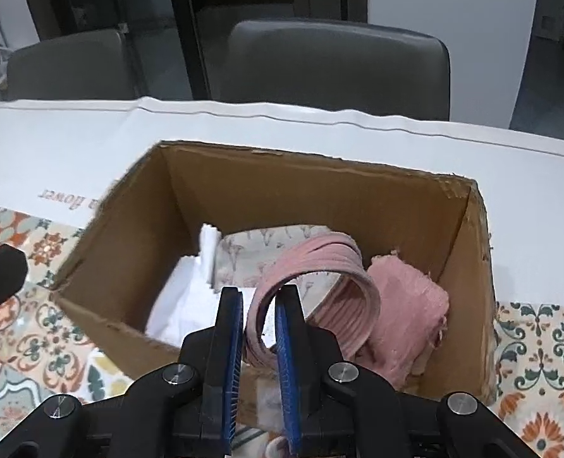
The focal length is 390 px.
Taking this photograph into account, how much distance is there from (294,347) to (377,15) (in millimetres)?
1320

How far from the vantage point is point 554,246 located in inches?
14.15

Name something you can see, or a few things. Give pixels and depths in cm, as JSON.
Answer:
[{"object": "cardboard box", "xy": [473, 266], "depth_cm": 20.5}]

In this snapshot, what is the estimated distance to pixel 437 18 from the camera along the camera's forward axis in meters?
1.08

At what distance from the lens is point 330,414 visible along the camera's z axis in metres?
0.08

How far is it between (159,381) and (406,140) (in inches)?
19.12

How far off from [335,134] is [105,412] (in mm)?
490

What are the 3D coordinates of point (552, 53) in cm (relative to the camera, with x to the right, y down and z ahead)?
(218.8, -132.1, 231.7)

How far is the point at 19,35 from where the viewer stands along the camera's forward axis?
1.50 meters

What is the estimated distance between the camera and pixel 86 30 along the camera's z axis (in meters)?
1.56

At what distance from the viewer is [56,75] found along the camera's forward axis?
2.218ft

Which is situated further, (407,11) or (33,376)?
(407,11)

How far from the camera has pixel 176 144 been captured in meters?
0.27

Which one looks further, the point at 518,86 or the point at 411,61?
the point at 518,86

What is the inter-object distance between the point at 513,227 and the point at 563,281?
0.284 ft

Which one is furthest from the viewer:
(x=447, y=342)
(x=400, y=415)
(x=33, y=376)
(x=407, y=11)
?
(x=407, y=11)

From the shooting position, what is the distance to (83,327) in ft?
0.66

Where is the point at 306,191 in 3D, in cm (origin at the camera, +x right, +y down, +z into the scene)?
(1.7, -2.6, 26.9)
